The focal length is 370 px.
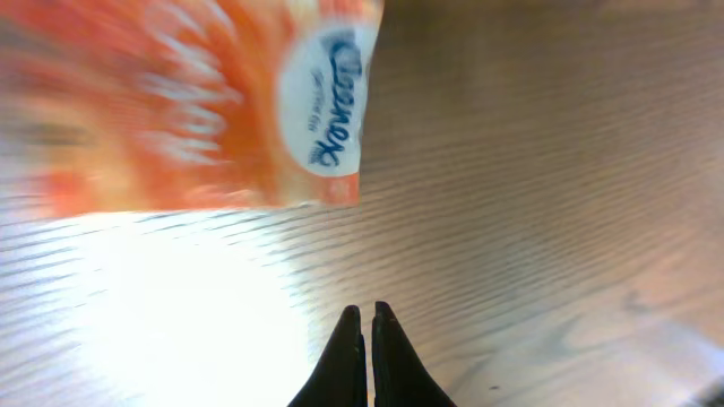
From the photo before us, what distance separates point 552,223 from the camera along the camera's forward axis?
191 mm

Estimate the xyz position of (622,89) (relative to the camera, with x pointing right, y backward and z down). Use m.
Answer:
(0.127, -0.175, -0.054)

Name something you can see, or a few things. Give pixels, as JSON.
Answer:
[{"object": "orange packet", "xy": [170, 113]}]

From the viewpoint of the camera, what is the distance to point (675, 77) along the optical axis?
18.8 cm

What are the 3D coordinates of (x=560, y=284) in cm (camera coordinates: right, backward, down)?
(12.0, -21.7, 4.9)

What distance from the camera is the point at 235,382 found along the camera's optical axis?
147 millimetres

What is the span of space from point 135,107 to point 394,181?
0.087 m

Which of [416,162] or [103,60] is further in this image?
[416,162]

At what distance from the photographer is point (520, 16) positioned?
0.448ft

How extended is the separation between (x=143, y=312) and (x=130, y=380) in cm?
2.9

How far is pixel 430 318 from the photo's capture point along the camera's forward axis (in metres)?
0.180

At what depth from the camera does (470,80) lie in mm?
138

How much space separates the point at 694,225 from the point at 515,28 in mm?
233

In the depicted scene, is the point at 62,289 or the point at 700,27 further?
the point at 700,27

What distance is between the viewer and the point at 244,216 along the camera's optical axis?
0.122 m

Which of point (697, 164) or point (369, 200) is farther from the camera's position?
point (697, 164)

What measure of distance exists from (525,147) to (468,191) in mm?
33

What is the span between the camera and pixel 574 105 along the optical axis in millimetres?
166
